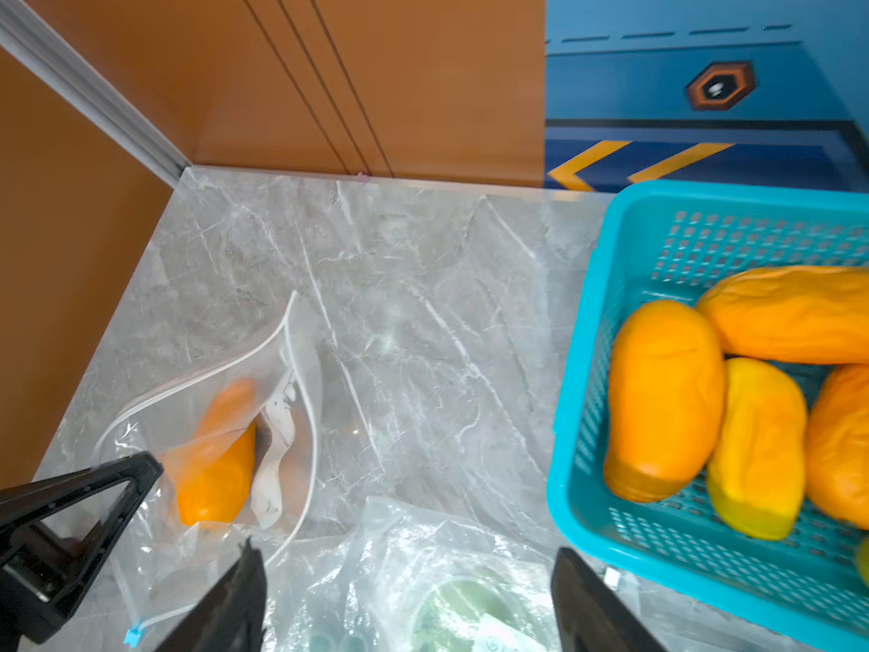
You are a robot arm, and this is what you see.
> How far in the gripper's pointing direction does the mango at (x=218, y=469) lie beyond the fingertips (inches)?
9.0 in
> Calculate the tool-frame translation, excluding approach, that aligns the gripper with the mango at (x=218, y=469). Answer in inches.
7.3 in left, 7.3 in down
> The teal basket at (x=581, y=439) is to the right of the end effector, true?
yes
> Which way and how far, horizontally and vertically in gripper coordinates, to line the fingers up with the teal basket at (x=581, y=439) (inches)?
5.0 in right, 4.3 in down
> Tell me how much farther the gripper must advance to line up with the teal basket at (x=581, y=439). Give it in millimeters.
178 mm
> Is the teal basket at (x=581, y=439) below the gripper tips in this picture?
no
